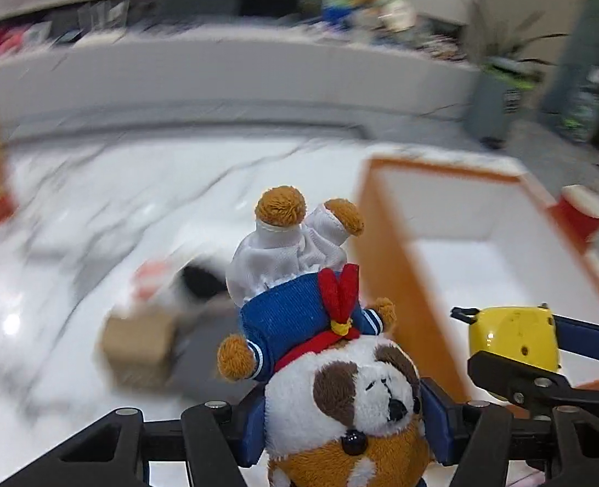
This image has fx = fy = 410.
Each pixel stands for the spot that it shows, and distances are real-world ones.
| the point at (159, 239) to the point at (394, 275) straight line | 0.28 meters. |
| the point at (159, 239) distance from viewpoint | 0.47 meters. |
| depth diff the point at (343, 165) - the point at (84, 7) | -0.83 meters. |
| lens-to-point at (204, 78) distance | 1.67 meters. |
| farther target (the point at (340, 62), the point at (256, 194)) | The point at (340, 62). |
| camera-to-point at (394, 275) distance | 0.36 meters. |
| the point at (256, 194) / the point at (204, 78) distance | 1.35 meters. |
